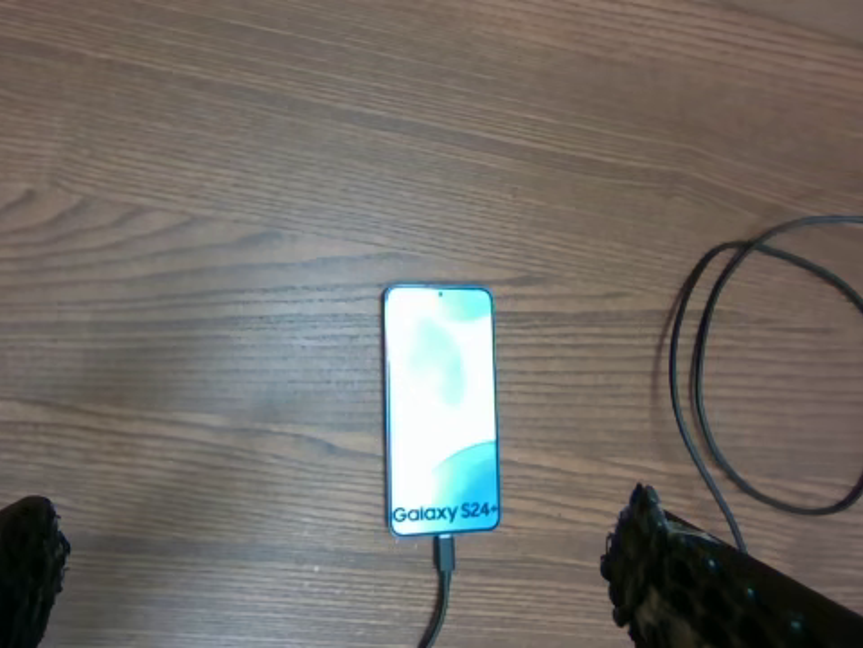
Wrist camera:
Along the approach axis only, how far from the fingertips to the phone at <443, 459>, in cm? 22.5 centimetres
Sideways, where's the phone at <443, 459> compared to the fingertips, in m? Right 0.061 metres
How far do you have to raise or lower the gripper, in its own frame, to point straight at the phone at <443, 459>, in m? Down 0.168 metres
